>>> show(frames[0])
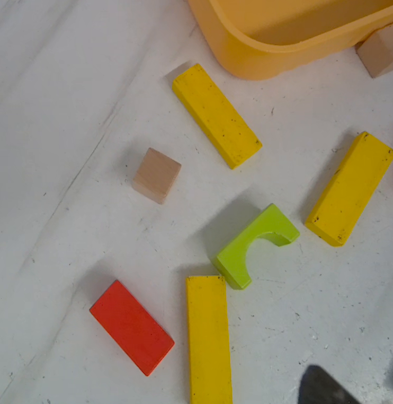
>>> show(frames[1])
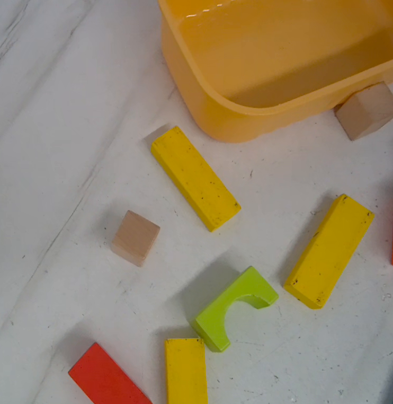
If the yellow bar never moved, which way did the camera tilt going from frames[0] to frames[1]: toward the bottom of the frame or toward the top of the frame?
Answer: toward the top of the frame
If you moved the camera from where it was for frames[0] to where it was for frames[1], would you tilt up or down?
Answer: up
